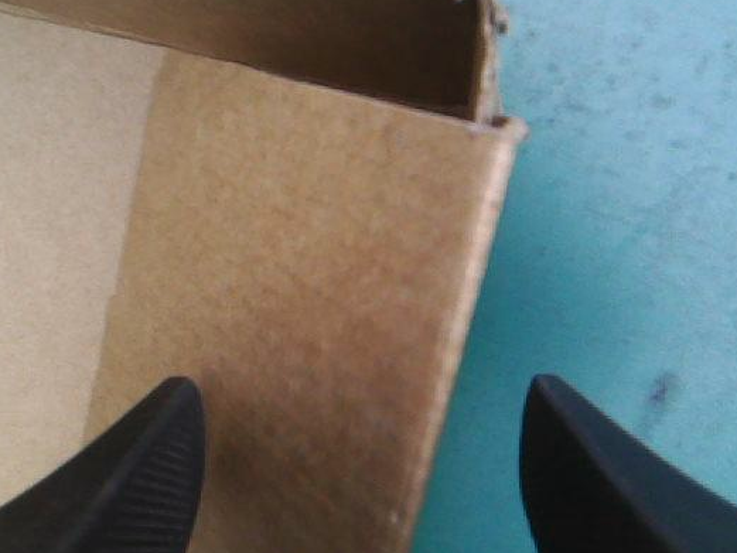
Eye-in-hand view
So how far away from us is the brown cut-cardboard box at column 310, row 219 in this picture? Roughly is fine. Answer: 11 cm
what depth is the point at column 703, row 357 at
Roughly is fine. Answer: 19 cm
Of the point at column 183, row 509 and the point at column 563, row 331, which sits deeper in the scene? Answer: The point at column 563, row 331
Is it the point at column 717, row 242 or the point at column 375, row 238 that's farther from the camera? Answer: The point at column 717, row 242
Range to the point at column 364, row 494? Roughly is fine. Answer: 10 cm
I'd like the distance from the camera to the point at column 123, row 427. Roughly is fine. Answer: 10 cm
